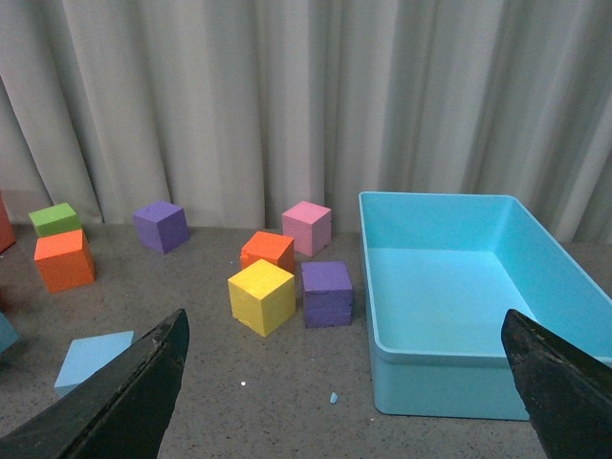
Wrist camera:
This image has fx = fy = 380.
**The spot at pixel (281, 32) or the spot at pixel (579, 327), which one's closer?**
The spot at pixel (579, 327)

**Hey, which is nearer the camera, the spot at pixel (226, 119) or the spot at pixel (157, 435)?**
The spot at pixel (157, 435)

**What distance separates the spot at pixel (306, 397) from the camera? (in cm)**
Roughly 39.5 cm

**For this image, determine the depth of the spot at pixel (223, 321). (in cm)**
Roughly 49.3 cm

